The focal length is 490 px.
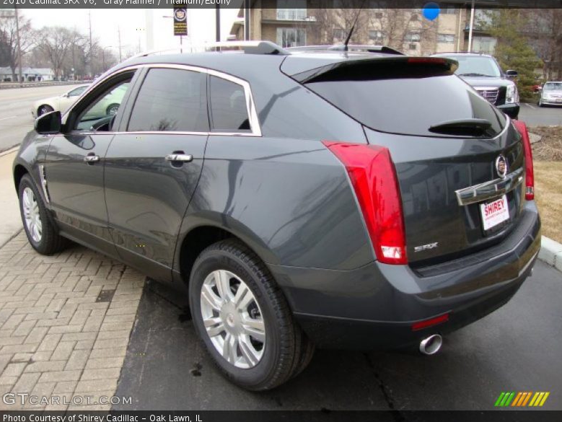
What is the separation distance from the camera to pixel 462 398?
2624 mm

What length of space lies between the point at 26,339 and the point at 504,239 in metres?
2.96

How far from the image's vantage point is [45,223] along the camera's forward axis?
446 cm

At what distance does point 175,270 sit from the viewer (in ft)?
9.84

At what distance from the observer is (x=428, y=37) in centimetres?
4476

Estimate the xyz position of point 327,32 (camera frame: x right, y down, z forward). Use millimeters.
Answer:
(3887, -15003, 41448)

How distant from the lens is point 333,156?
7.01ft

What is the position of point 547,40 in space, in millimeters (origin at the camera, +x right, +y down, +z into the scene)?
(21881, -14016, 40371)

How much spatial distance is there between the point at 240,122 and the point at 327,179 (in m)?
0.72

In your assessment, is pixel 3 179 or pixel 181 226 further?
pixel 3 179

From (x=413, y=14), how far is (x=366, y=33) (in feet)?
14.5

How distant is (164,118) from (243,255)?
3.76ft

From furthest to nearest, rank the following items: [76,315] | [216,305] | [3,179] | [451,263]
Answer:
[3,179] > [76,315] > [216,305] > [451,263]

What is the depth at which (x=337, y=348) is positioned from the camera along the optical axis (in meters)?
2.34

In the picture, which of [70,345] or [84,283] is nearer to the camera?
[70,345]

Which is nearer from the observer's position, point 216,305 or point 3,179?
point 216,305

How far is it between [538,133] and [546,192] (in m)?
5.18

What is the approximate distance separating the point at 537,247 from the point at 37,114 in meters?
17.9

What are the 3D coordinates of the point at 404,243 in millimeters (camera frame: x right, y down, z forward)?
(527, 139, 2106)

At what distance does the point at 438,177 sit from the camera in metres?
2.19

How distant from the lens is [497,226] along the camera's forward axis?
98.9 inches

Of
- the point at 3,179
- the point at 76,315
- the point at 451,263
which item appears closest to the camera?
the point at 451,263

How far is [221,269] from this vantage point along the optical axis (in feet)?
8.57
